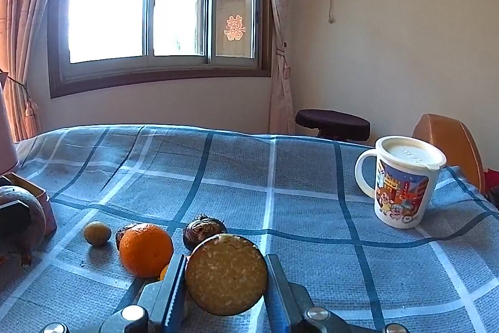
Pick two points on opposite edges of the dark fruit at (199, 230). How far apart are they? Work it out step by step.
True span ≈ 4.1 cm
Edges: (182, 240), (219, 220)
Apparent span = √((219 − 182)² + (240 − 220)²) = 42 px
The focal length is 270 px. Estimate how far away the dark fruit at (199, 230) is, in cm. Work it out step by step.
Distance from the camera = focal length × true span ÷ apparent span = 270 × 4.1 ÷ 42 = 26.4 cm
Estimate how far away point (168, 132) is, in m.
0.45
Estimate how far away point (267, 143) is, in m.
0.41
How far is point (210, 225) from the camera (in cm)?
25.5
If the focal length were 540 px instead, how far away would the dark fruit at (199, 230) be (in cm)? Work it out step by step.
Distance from the camera = focal length × true span ÷ apparent span = 540 × 4.1 ÷ 42 = 52.7 cm
